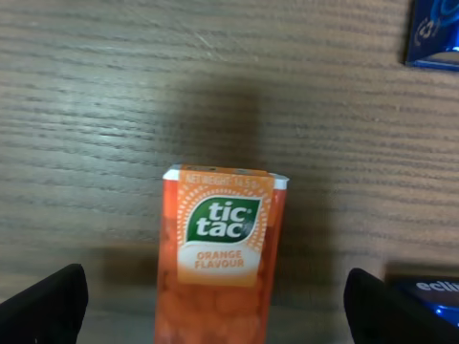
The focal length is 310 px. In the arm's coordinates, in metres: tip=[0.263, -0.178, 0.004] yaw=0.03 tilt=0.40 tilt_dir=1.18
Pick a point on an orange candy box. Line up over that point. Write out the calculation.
Orange candy box: pixel (221, 258)
Spot straight below the gripper: (210, 287)
Offset right in the image ≈ 0.002 m
Offset up in the image ≈ 0.012 m
Image right, in the arm's axes = (cos(yaw), sin(yaw)) = (cos(0.03), sin(0.03)) = (1.000, 0.030)
Image up, in the arm's axes = (-sin(yaw), cos(yaw)) = (-0.030, 1.000)
Move = offset right × image right + offset up × image up = 0.002 × (1.000, 0.030) + 0.012 × (-0.030, 1.000) = (0.002, 0.012) m
Goal = tip + move = (0.263, -0.178) + (0.002, 0.012) = (0.265, -0.166) m
Length of the move = √(0.002² + 0.012²) = 0.012 m
Lined up before moving (within 0.02 m)? 0.012 < 0.02, so yes
